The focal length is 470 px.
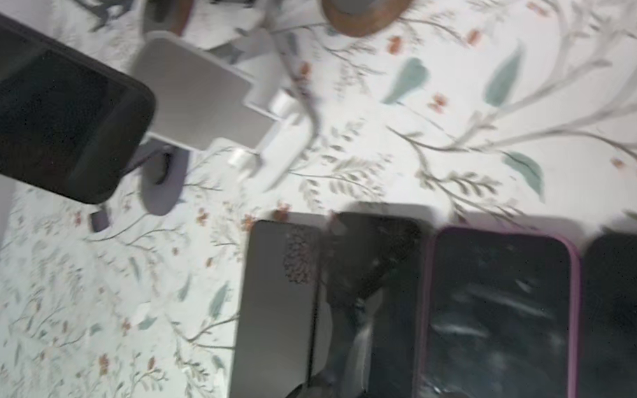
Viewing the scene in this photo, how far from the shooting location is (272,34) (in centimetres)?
35.7

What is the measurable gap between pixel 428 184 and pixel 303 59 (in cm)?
13.7

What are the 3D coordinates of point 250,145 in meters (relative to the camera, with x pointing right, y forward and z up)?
(-0.044, 0.328, 0.035)

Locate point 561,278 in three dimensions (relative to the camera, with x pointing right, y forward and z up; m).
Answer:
(0.100, 0.184, -0.030)

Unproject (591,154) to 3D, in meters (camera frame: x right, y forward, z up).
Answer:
(0.119, 0.188, 0.018)

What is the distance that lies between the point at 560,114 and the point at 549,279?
0.07 metres

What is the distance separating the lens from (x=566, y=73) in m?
0.20

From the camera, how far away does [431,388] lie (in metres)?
0.22

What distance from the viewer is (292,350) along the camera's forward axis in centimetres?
29.3

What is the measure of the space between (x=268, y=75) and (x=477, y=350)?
0.22 metres

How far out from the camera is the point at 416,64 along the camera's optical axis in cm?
25.9

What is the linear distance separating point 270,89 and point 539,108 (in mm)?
186

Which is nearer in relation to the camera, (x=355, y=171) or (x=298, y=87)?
(x=355, y=171)

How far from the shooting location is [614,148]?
0.18 meters

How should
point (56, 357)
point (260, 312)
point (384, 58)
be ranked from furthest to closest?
point (56, 357)
point (260, 312)
point (384, 58)

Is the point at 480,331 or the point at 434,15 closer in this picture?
the point at 480,331

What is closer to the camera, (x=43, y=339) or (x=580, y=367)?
(x=580, y=367)

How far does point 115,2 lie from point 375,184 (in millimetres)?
304

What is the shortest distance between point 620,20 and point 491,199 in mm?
94

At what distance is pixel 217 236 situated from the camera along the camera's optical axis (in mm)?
374

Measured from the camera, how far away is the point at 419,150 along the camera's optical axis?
0.25 m

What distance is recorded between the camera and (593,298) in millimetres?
175

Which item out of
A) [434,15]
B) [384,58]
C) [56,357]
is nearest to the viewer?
[434,15]
